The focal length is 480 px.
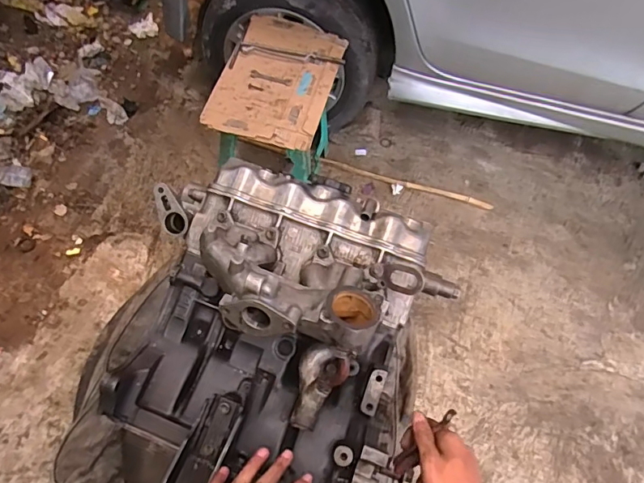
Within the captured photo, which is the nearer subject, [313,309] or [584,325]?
[313,309]

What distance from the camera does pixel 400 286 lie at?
60.8 centimetres

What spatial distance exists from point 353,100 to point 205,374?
1.129 metres

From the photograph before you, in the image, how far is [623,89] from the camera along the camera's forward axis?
1.321 metres

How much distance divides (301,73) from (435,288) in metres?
0.805

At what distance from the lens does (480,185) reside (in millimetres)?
1681

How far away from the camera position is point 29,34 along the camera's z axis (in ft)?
5.552

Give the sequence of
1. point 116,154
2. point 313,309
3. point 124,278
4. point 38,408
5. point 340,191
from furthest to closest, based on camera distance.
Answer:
point 116,154
point 124,278
point 38,408
point 340,191
point 313,309

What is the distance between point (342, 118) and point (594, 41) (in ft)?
2.365

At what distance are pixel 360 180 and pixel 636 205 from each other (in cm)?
93.0

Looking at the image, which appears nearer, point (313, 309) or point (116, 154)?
point (313, 309)

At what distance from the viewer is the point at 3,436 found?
45.72 inches

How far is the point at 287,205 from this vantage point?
25.65 inches

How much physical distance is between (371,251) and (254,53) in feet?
2.844

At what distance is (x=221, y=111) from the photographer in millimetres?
1180

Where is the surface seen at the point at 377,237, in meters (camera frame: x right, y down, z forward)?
(0.073, -0.005, 0.636)

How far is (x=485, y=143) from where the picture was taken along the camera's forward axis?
5.806ft

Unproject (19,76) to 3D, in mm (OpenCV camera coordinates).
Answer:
(-1063, -578, 1604)

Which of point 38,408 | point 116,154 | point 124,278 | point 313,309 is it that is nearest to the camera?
point 313,309

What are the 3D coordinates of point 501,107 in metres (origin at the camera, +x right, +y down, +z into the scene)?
(0.520, -0.390, 1.416)

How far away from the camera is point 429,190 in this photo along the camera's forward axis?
165.7 centimetres

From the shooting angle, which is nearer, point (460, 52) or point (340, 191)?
point (340, 191)

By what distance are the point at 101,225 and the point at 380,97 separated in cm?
109.6
